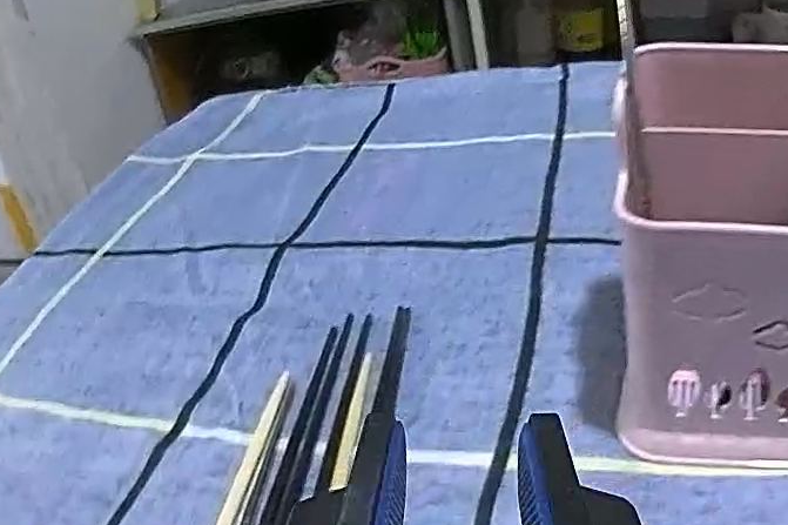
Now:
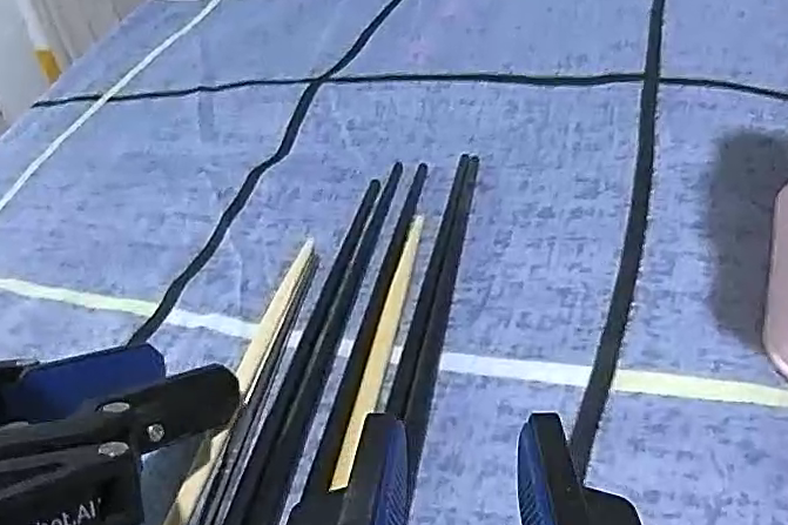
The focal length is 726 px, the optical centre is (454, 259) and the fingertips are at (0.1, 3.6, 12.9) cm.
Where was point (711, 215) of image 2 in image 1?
[581, 343]
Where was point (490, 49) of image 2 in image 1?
[417, 218]
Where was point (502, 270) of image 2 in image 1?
[430, 390]
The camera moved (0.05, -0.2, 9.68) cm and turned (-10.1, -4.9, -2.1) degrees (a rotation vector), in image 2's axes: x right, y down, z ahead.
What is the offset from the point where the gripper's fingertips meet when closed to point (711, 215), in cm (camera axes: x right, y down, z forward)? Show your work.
In image 1: (581, 343)
Lens distortion: too large to triangulate
Depth ~ 24.1 cm
Right of the camera ~ 8.9 cm
Down from the camera ~ -1.5 cm
From the fingertips = (right, down, depth) - fingertips = (8.9, -1.5, 24.1) - (0.1, 3.6, 12.9) = (8.8, -5.1, 11.2) cm
Between the fingers? no
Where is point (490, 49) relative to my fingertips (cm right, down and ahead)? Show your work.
In image 1: (417, 218)
Lens distortion: too large to triangulate
Depth ~ 35.7 cm
Right of the camera ~ 1.8 cm
Down from the camera ~ -10.6 cm
From the fingertips = (right, down, depth) - fingertips = (1.8, -10.6, 35.7) - (0.1, 3.6, 12.9) = (1.7, -14.2, 22.8) cm
Between the fingers? no
